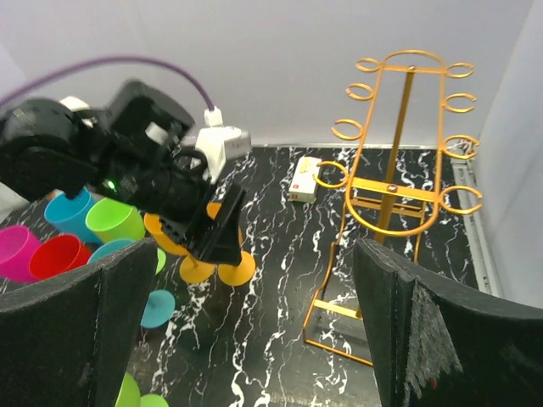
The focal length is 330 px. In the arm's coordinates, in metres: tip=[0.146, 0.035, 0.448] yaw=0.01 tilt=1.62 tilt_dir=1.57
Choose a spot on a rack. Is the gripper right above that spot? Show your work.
Rack: at (433, 199)
Going straight down, the gripper lands: below the picture
Gap right in the picture: about 0.136 m
Gap up in the picture: about 0.110 m
Picture right, in the arm's axes = (cos(yaw), sin(yaw)) = (cos(0.01), sin(0.01)) = (1.000, 0.010)
Picture up, in the arm's axes = (-sin(yaw), cos(yaw)) = (-0.010, 1.000)
Move = gap right * picture right + gap up * picture up = 0.136 * (1.000, 0.010) + 0.110 * (-0.010, 1.000) = (0.135, 0.111) m
Target = tip + move = (0.146, 0.035) + (0.135, 0.111) = (0.281, 0.146) m
Distance to move = sqrt(0.135^2 + 0.111^2) = 0.175 m
Lined up (within 0.02 m)? 0.175 >= 0.02, so no
